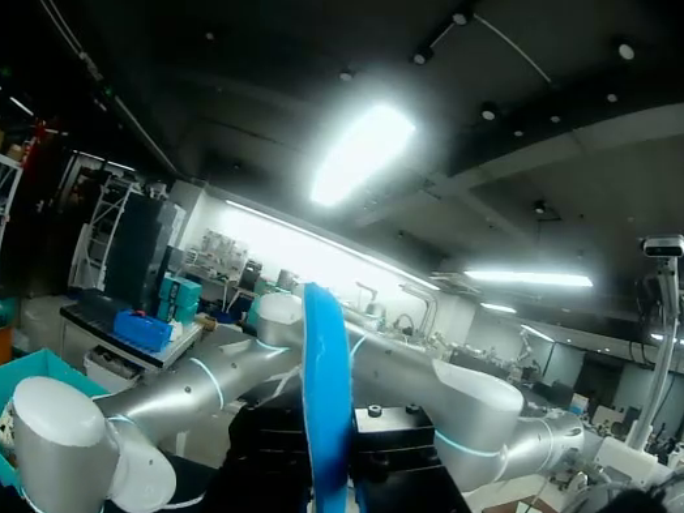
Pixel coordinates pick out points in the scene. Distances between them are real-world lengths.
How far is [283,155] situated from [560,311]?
5.49 metres

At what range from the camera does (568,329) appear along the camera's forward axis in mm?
4293

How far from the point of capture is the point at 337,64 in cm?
175.5

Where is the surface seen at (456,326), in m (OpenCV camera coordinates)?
(2.338, 1.405, 5.157)

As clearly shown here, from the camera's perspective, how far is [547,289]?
3499mm

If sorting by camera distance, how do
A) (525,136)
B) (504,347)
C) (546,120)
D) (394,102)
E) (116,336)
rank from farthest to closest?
(504,347)
(394,102)
(525,136)
(546,120)
(116,336)

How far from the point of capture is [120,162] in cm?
353.5

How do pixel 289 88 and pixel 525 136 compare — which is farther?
pixel 289 88

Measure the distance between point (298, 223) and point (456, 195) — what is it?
3225 millimetres

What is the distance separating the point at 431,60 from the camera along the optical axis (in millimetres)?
1411

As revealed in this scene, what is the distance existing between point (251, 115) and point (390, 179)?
188.2 centimetres

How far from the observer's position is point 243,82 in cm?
206.0

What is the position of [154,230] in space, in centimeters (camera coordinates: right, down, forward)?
(-112.1, -17.9, 137.9)

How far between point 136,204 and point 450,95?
2249mm

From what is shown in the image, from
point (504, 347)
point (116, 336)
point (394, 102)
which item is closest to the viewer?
point (116, 336)

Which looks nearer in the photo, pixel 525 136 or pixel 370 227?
pixel 525 136

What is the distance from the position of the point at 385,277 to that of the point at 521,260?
2.73 meters

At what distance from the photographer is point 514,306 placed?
178.20 inches

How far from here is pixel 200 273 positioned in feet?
15.92

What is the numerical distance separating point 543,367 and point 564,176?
4598 mm

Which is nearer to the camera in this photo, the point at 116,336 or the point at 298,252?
the point at 116,336

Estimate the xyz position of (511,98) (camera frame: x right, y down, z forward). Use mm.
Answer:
(1134, -1093, 1380)

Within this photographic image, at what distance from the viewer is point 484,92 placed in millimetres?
1457
